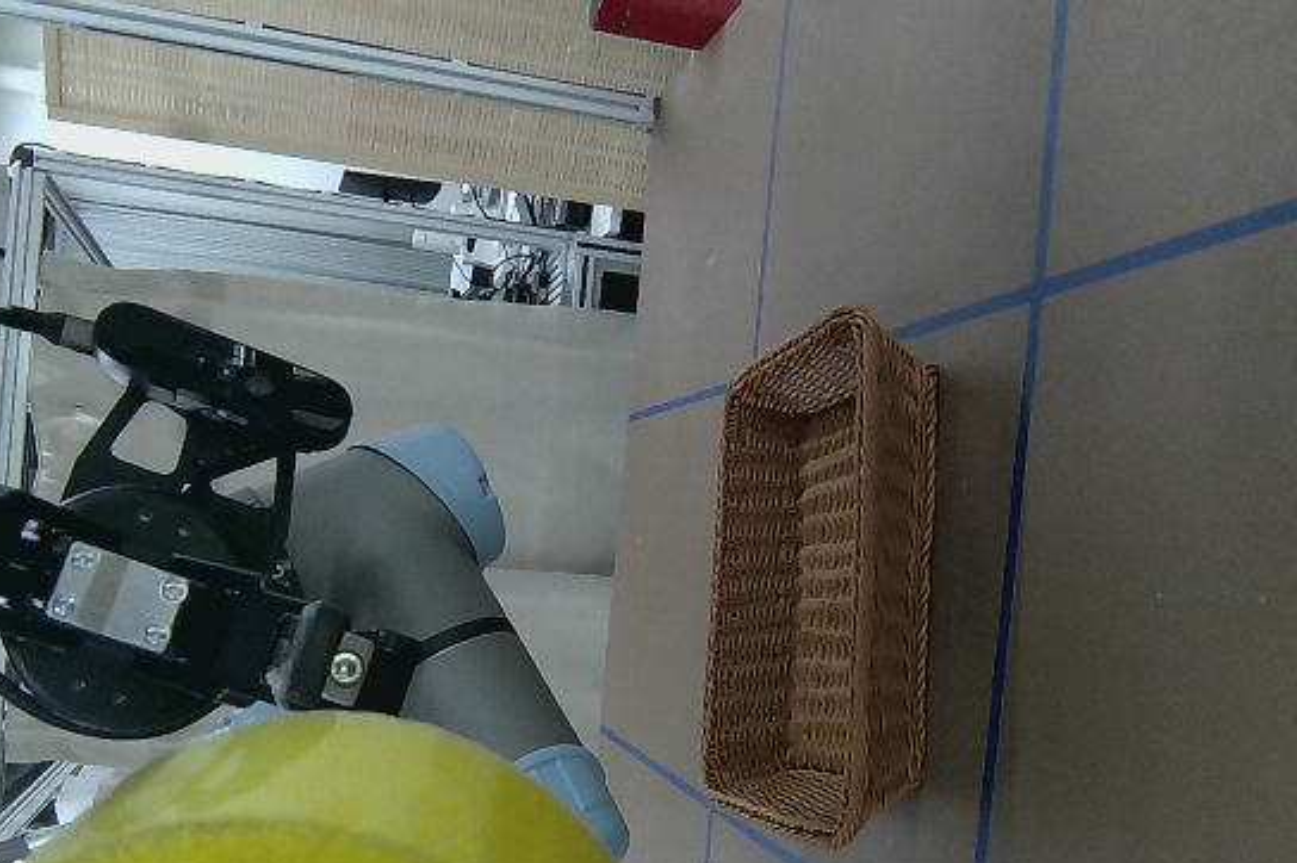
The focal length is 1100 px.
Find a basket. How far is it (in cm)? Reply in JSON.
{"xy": [828, 458], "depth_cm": 84.2}
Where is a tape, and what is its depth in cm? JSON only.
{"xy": [361, 840], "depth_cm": 13.5}
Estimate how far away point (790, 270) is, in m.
0.964
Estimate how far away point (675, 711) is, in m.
1.162
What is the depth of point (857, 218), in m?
0.848
